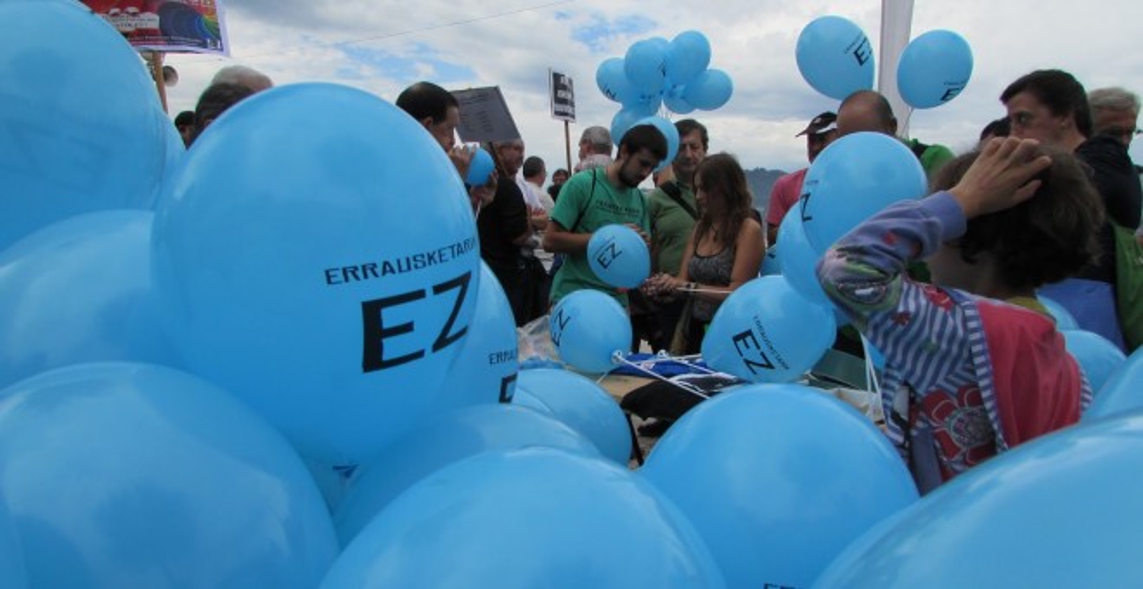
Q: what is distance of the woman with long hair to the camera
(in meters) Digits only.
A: 3.2
